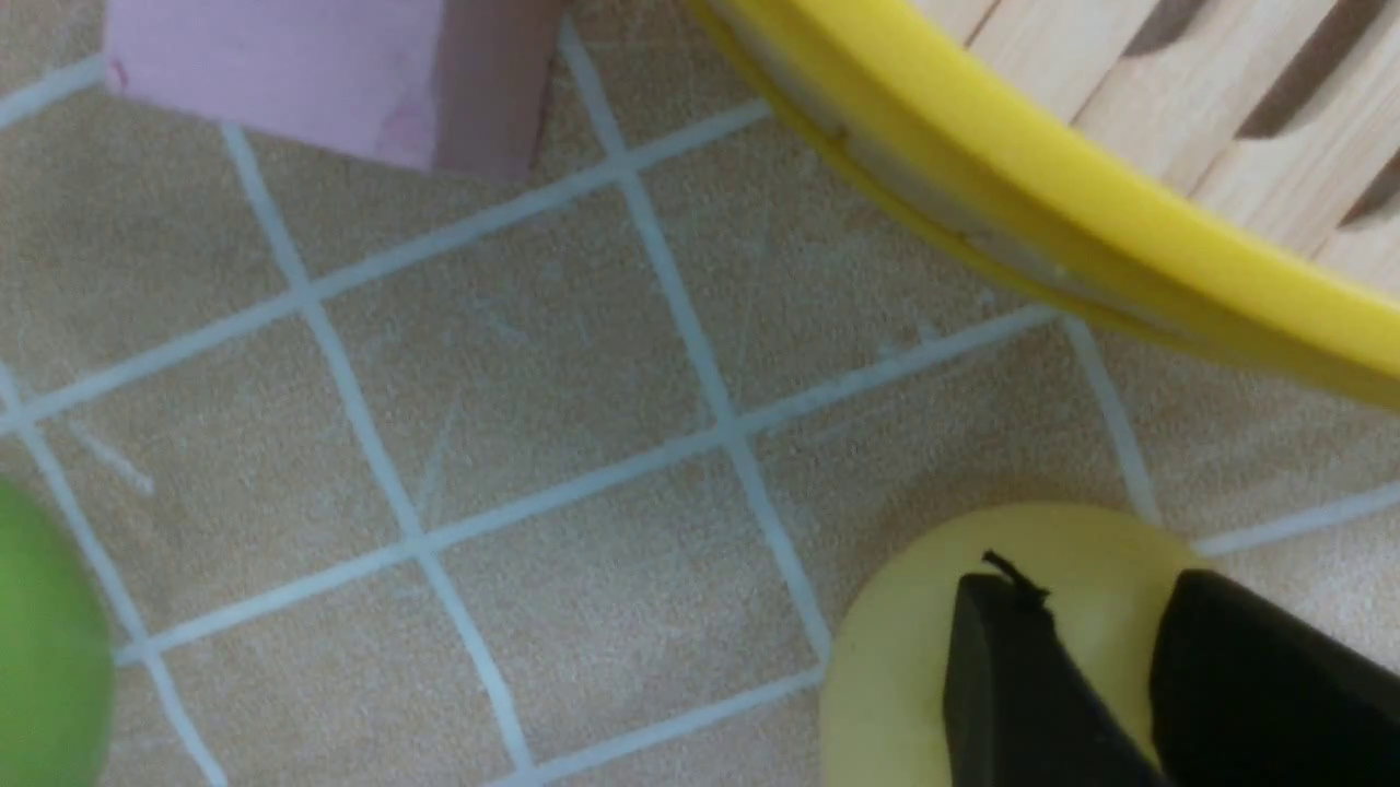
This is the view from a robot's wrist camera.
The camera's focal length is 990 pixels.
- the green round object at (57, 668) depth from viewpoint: 11 centimetres
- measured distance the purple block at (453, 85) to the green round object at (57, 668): 8 centimetres
